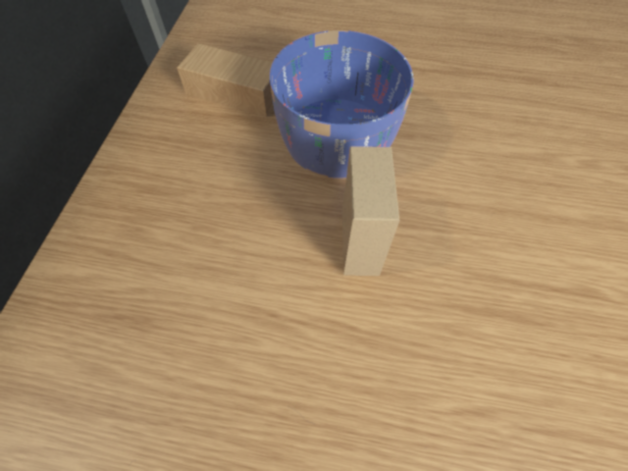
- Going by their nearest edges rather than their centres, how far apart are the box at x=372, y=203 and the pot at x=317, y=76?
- 3.0 cm
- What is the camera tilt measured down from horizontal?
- 60 deg
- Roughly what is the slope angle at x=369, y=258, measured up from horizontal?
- 90 deg
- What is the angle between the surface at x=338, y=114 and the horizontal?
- 0 deg
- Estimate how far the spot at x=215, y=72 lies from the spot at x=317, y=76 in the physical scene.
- 10.2 cm
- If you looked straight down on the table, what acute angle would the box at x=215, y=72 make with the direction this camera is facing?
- 69 deg
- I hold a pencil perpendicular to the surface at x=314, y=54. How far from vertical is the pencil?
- 88 deg
